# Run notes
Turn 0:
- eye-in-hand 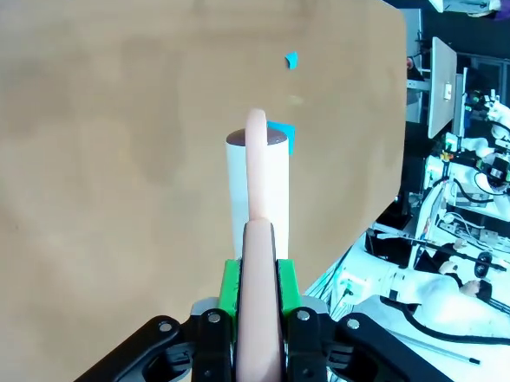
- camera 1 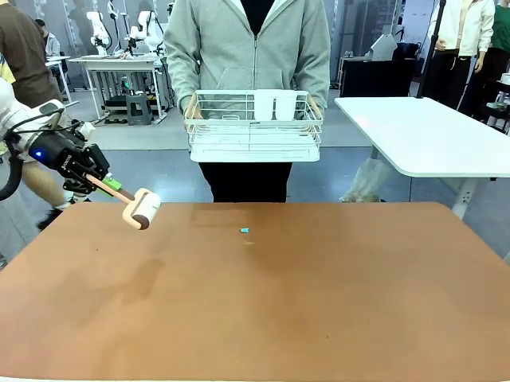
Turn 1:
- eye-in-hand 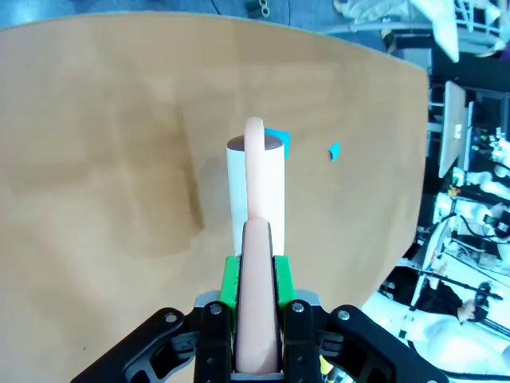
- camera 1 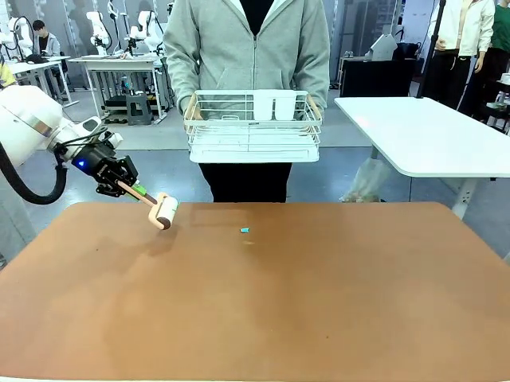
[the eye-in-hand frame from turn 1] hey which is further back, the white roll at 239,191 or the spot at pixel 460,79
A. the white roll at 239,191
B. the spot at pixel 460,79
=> B
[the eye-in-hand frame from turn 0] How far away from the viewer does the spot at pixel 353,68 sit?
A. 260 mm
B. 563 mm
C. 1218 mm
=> B
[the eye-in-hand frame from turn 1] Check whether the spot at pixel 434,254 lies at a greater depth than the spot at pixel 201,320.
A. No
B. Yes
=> B
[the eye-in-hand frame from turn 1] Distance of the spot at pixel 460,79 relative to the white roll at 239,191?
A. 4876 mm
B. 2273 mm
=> A
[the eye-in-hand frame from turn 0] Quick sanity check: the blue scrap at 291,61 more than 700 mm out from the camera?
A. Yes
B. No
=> B
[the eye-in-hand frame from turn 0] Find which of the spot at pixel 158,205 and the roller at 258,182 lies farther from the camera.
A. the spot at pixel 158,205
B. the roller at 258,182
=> A
